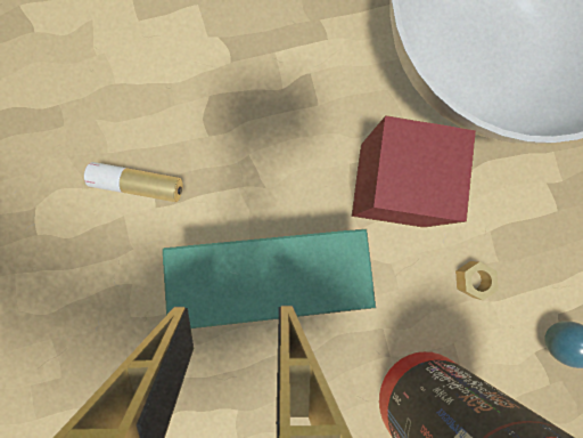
<question>Guess how far the nut near (485, 280) is from the lens. In millimeters, please.</question>
<answer>Approx. 198mm</answer>
<question>Along the viewing direction, how far away is point (145, 326) (millimeters)?</question>
<answer>Approx. 189mm</answer>
<question>Which of the two, the block near (270, 277) or the bowl near (497, 64), is further from the camera?</question>
<answer>The bowl</answer>
<question>I'd like the distance from the camera to the battery near (133, 181). In millimeters, please.</question>
<answer>Approx. 182mm</answer>
<question>From the camera, how far is the ball near (566, 342) (millimeters)?</question>
<answer>Approx. 181mm</answer>
<question>Camera-to-point (396, 147) range (millimeters)?</question>
<answer>Approx. 159mm</answer>
